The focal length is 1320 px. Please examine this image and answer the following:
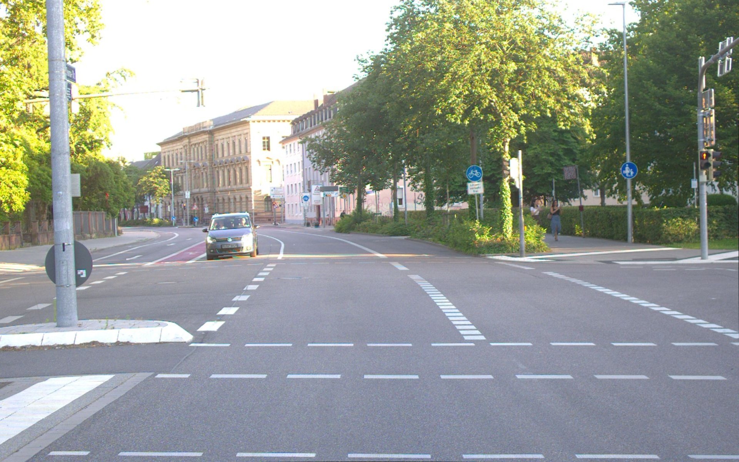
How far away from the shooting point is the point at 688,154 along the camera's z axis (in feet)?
156

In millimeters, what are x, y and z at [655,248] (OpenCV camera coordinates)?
(9300, 703, 42475)

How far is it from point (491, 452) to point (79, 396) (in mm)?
4035

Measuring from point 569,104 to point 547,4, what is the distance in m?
3.34

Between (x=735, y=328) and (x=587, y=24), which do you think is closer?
(x=735, y=328)

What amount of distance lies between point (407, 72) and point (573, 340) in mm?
35941

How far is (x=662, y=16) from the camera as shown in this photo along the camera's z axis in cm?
5436

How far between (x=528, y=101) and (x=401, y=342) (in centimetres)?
2808

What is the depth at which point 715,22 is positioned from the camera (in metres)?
45.7

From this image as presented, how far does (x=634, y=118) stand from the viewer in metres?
54.1

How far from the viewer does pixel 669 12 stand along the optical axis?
54.6 metres

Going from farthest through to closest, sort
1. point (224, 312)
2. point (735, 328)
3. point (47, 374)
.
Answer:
1. point (224, 312)
2. point (735, 328)
3. point (47, 374)

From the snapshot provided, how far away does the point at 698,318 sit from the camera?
61.4 feet

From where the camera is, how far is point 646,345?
15071mm

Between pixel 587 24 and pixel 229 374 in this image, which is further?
pixel 587 24

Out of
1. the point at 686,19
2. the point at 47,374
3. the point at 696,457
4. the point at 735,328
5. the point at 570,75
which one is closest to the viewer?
the point at 696,457

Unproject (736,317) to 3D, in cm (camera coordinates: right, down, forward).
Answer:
(527, 130, 1879)

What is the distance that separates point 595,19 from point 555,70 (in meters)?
2.10

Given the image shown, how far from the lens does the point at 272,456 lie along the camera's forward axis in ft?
27.0

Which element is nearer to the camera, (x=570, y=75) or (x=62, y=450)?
(x=62, y=450)

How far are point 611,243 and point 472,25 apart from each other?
1025 cm

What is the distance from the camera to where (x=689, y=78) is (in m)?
47.1

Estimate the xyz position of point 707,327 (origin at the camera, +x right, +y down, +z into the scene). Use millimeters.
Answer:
(4472, 1316, 17316)
